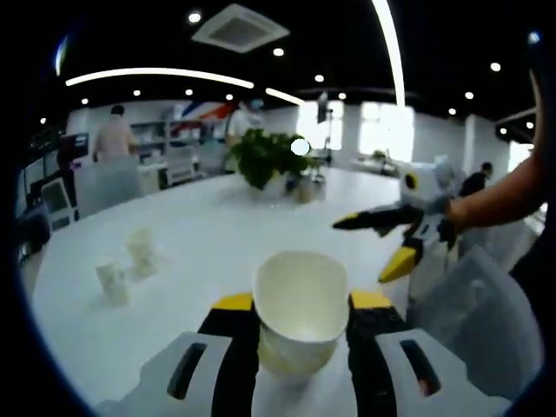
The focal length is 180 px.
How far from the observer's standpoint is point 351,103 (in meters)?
4.78

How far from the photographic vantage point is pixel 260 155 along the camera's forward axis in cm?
63.5

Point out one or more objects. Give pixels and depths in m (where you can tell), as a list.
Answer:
- green potted plant (265,157): 0.649 m
- bare forearm (499,196)
- round white table (200,226): 0.507 m

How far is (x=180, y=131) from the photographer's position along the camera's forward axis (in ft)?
13.20

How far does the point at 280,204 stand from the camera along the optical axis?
0.72 metres

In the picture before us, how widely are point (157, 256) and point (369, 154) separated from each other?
18.115ft

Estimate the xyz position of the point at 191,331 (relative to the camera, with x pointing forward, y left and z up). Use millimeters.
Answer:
(194, 151, -168)

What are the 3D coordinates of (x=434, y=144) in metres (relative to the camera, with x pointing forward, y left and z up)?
(3.790, -3.795, 1.907)

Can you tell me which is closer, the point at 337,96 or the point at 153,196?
the point at 153,196

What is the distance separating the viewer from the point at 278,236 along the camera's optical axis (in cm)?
48.7

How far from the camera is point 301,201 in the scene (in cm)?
76.3

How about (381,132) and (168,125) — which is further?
(381,132)

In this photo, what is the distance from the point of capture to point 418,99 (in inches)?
142.03

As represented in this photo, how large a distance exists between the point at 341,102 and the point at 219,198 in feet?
18.54

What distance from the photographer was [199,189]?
35.66 inches

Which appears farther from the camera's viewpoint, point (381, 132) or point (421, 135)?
point (381, 132)

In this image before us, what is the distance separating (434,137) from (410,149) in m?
0.87

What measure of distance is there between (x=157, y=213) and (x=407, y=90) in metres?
5.19
